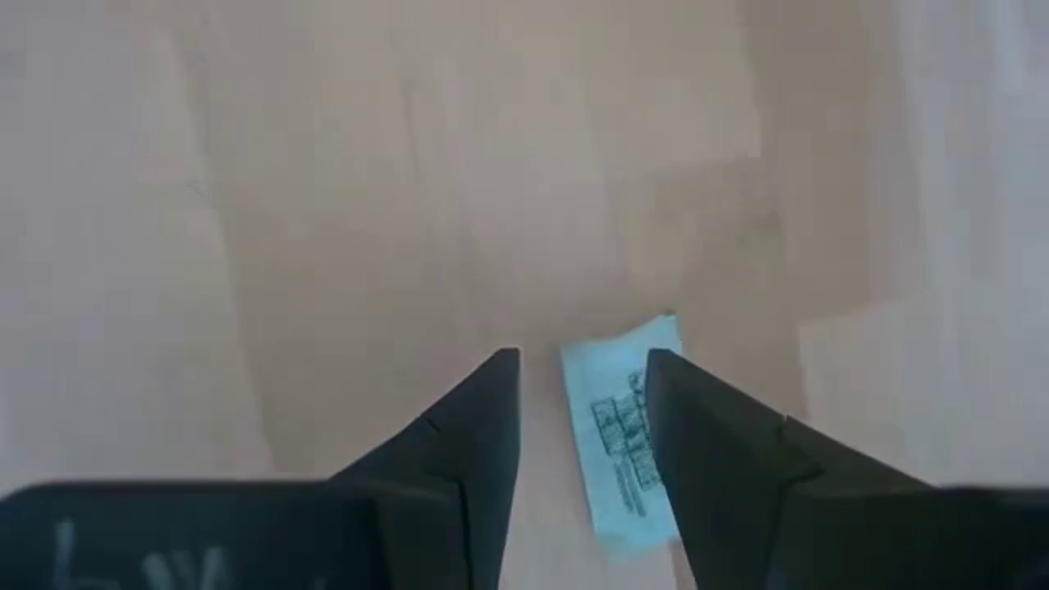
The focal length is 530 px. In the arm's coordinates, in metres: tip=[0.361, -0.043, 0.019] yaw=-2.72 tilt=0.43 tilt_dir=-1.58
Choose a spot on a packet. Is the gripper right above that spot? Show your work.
Packet: pixel (620, 441)
Spot straight below the gripper: (549, 372)
Gap right in the picture ~ 0.018 m
Gap up in the picture ~ -0.018 m
Picture right, in the arm's axes = (cos(yaw), sin(yaw)) = (cos(-2.72), sin(-2.72)) = (-0.912, -0.409)
Picture up, in the arm's axes = (-sin(yaw), cos(yaw)) = (0.409, -0.912)
Move = gap right * picture right + gap up * picture up = 0.018 * (-0.912, -0.409) + (-0.018) * (0.409, -0.912) = (-0.024, 0.009) m
Target = tip + move = (0.361, -0.043) + (-0.024, 0.009) = (0.337, -0.034) m
Distance to move = sqrt((-0.024)**2 + 0.009**2) = 0.026 m
Lined up (within 0.02 m)? 0.026 >= 0.02, so no
